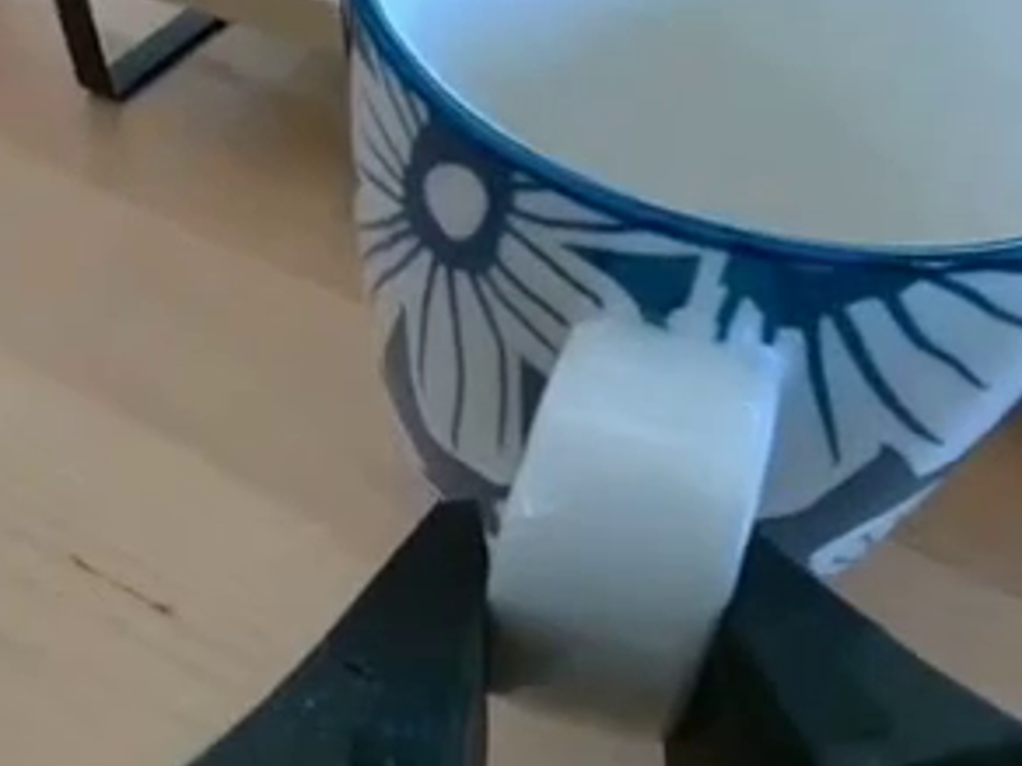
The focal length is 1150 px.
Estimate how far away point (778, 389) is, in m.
0.09
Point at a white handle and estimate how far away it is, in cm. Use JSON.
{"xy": [617, 554], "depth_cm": 8.2}
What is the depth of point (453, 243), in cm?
10.4
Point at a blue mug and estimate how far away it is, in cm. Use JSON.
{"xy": [785, 316], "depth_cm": 8.9}
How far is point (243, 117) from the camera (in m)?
0.28
